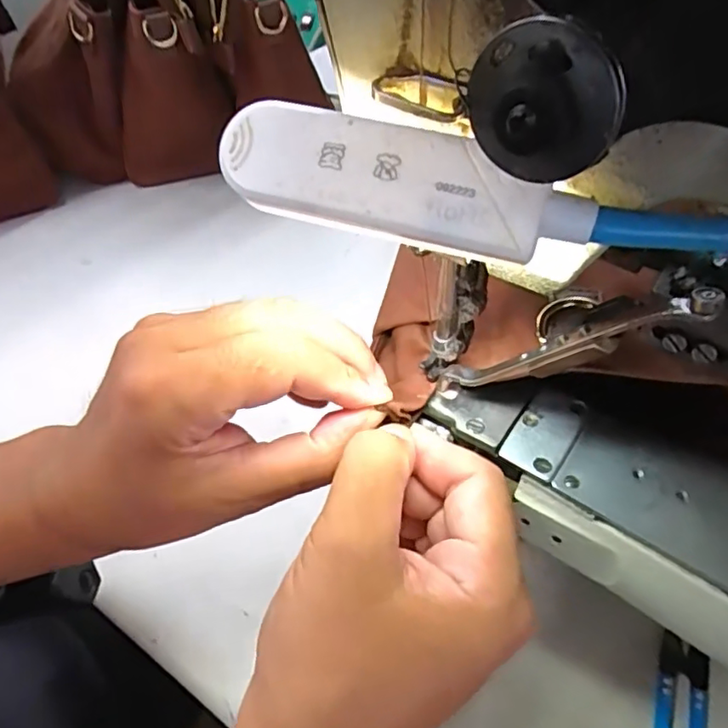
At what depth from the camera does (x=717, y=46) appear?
3.60 inches

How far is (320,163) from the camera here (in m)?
0.133

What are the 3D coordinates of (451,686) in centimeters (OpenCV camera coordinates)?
(2.7, 9.9, 18.1)

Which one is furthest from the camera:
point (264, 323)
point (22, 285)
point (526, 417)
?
point (22, 285)

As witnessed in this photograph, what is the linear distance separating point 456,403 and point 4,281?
1.502 ft

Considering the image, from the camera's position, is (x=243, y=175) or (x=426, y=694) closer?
(x=243, y=175)

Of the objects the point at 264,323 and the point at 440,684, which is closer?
the point at 440,684

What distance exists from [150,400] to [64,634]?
0.339 metres

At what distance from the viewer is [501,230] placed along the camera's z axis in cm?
12.7

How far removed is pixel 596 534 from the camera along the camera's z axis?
0.207 metres

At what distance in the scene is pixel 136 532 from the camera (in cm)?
22.3

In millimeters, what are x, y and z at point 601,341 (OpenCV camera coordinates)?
(72, -7, 180)

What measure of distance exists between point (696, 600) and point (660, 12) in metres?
0.179

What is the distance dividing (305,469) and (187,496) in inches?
1.64

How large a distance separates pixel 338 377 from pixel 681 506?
0.417ft

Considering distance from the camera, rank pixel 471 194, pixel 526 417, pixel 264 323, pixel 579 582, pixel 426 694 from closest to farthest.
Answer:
pixel 471 194
pixel 426 694
pixel 264 323
pixel 526 417
pixel 579 582

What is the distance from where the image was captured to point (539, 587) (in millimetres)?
326

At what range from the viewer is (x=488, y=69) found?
0.349 feet

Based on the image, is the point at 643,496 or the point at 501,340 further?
the point at 501,340

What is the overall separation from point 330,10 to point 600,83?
68 millimetres

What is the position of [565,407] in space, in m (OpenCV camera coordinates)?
(0.079, 0.017, 0.232)

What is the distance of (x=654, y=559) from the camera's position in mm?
197

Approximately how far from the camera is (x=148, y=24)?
19.97 inches
